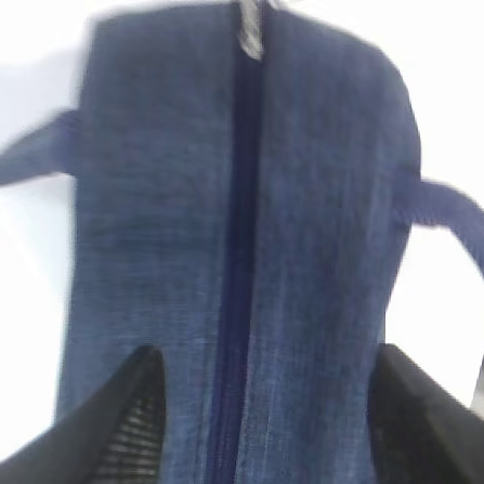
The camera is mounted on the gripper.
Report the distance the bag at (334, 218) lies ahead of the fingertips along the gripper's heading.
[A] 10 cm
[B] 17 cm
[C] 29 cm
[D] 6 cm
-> D
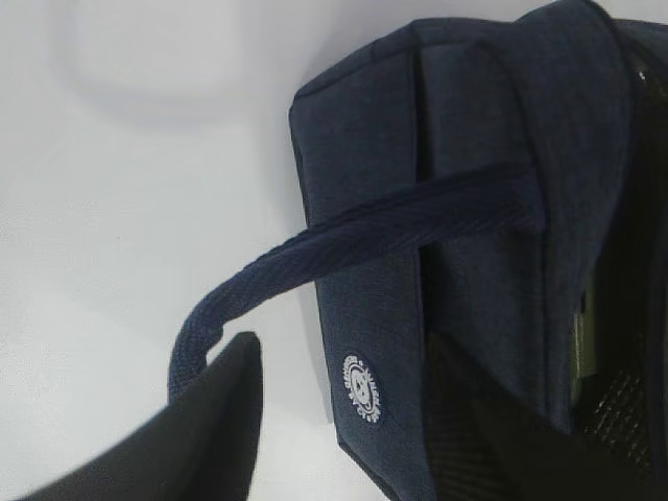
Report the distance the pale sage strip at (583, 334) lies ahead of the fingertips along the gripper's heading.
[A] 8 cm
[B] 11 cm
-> B
